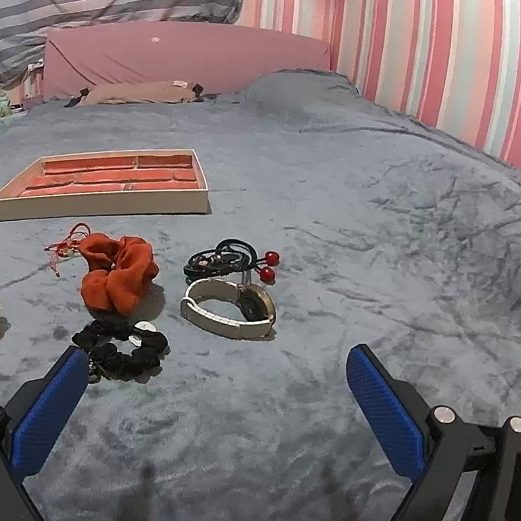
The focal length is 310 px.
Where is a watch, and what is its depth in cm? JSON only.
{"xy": [252, 298], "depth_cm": 27.3}
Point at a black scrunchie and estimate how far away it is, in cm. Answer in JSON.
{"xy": [114, 364], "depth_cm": 20.6}
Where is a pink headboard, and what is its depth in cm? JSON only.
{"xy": [219, 56], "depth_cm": 172.7}
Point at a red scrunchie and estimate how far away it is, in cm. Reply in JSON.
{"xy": [123, 269], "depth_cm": 25.0}
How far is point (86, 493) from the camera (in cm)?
13.3
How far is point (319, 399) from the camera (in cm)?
20.9
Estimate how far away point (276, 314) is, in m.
0.290
